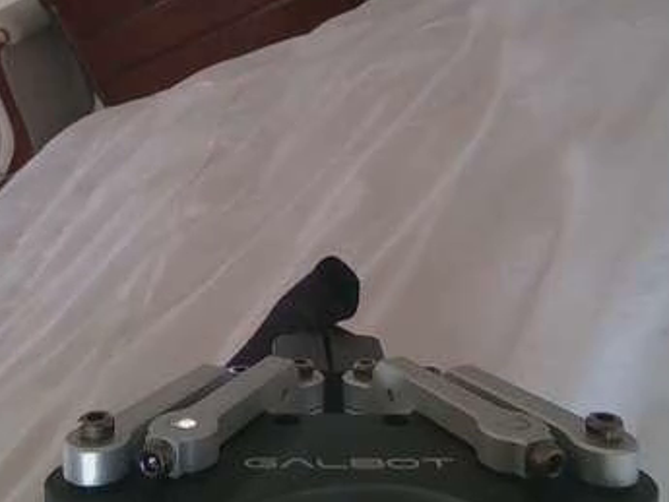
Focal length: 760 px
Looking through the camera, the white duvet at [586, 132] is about 0.61m away.
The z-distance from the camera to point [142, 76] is 3.01m.
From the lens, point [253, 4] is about 2.86m away.
